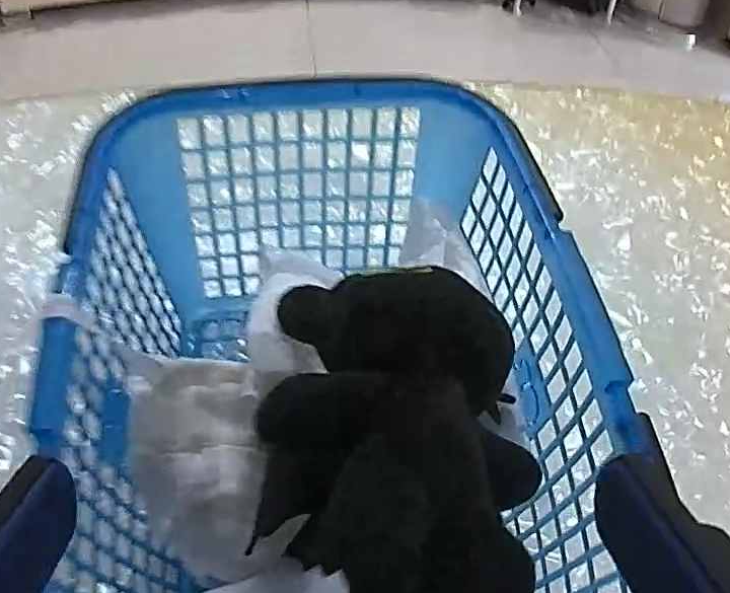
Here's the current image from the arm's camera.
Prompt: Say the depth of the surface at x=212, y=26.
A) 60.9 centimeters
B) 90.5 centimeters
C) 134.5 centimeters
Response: C

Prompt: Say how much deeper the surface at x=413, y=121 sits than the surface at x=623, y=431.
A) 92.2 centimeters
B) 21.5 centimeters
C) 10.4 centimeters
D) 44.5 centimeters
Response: C

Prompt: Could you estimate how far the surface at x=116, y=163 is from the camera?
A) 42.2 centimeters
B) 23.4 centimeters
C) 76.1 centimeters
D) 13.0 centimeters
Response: B

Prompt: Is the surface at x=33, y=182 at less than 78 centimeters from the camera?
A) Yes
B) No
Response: A

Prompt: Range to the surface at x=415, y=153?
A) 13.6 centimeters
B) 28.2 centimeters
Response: B

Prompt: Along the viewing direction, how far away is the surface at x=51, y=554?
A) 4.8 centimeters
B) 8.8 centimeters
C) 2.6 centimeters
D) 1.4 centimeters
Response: B

